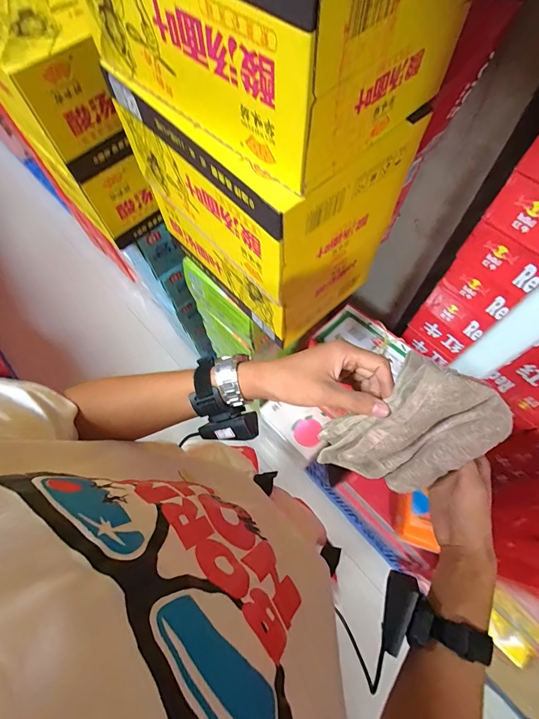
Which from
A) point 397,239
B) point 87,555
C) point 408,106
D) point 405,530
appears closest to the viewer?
point 87,555

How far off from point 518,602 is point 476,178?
36.81 inches

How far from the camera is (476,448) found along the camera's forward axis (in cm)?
35.6

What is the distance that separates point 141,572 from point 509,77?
775mm

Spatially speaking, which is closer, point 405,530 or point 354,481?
point 405,530

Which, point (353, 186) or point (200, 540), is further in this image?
point (353, 186)

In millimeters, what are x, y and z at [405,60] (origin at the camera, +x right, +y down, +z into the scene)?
(145, -317, 368)

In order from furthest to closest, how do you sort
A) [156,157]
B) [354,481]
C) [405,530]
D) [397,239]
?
[354,481] > [405,530] > [397,239] > [156,157]

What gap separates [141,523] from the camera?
260 mm

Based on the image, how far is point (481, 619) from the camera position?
0.344 meters

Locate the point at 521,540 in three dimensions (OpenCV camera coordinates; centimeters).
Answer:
(61.6, 44.2, 84.6)

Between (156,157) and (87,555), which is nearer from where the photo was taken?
(87,555)

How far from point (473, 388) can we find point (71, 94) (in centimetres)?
73.7

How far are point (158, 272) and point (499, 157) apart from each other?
2.794 ft

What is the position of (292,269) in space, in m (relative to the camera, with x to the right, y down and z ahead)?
(0.034, -0.131, 0.504)

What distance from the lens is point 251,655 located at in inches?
8.92

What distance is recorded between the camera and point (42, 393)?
1.212ft

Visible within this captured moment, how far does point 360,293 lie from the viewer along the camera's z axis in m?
1.120

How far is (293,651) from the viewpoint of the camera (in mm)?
275

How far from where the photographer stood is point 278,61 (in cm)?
29.3

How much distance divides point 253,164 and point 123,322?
224.1cm

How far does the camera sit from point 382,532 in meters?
1.188

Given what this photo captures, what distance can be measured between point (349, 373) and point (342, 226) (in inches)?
9.98
